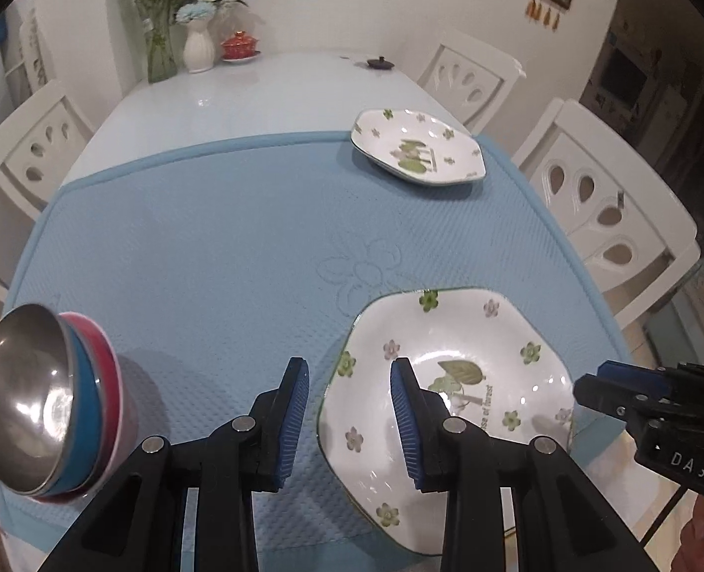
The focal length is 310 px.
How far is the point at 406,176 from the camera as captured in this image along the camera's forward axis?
32.4 cm

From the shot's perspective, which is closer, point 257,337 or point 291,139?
point 257,337

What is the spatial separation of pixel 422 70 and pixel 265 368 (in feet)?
2.909

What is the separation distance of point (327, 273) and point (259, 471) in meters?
0.203

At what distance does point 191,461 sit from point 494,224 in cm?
35.1

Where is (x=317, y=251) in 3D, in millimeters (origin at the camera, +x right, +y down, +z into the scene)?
(-31, -31, 270)

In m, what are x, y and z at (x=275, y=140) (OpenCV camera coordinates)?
(-0.100, -0.190, 0.360)

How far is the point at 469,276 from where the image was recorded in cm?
27.6

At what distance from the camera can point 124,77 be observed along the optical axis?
1.555 feet

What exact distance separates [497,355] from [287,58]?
86.4 centimetres

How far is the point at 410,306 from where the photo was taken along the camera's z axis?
0.683 ft

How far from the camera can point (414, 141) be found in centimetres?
40.2

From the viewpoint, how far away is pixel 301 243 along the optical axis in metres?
0.273

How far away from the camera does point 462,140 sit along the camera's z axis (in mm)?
391

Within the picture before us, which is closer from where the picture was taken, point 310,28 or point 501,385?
point 501,385

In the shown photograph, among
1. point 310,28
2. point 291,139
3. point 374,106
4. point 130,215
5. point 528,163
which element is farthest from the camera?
point 310,28

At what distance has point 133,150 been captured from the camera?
14.04 inches

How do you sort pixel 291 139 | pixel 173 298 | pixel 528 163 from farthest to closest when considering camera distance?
1. pixel 528 163
2. pixel 291 139
3. pixel 173 298

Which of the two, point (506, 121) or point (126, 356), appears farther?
point (506, 121)

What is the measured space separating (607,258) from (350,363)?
1.425 ft

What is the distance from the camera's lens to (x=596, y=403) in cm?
12.2

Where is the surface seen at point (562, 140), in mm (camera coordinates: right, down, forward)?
(349, -240, 377)

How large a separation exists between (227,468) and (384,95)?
2.147ft
